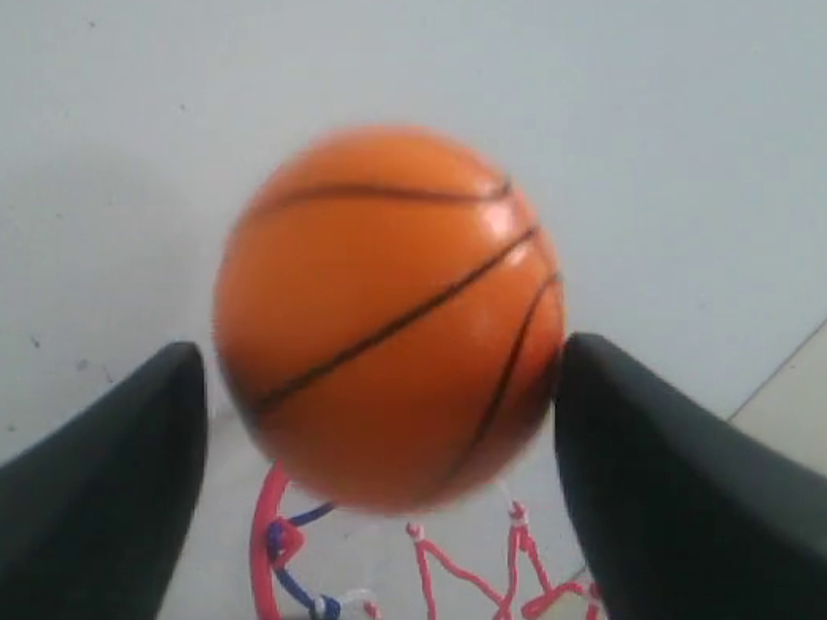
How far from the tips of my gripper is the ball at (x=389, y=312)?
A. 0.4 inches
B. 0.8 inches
B
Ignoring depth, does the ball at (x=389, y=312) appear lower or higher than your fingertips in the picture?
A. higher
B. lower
A
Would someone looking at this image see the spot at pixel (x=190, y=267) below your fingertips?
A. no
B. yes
A
